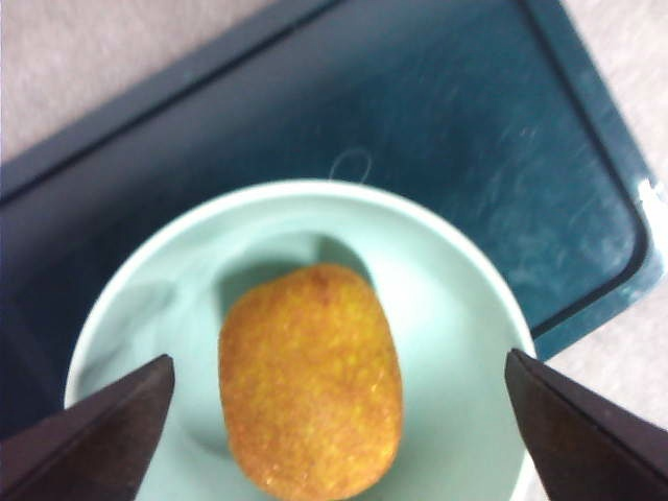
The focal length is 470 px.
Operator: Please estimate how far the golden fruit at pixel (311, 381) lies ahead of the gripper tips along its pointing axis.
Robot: Roughly 0.6cm ahead of the tips.
